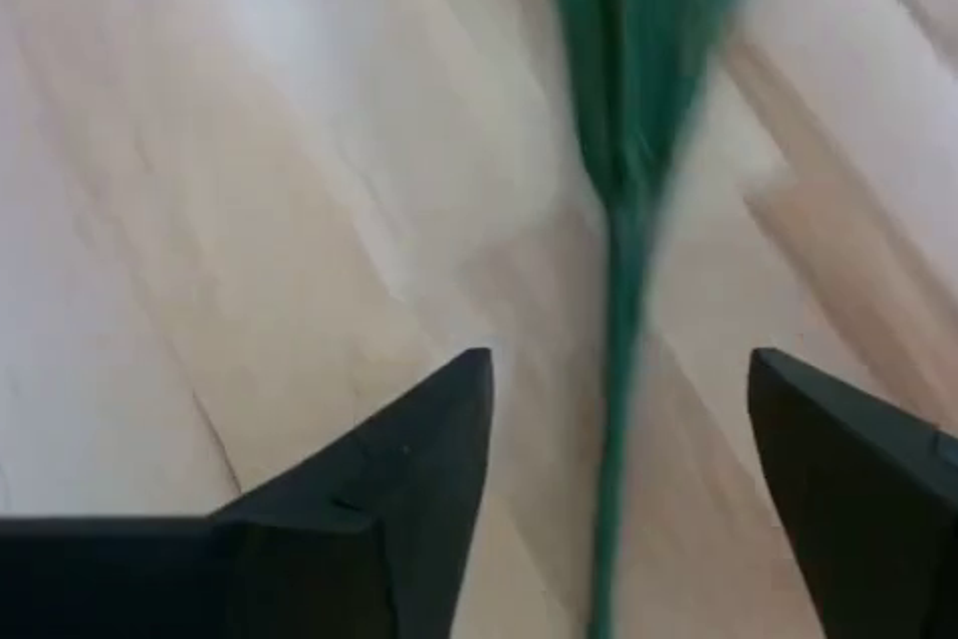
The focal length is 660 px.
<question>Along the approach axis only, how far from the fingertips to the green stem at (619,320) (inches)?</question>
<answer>Still 1.0 inches.</answer>
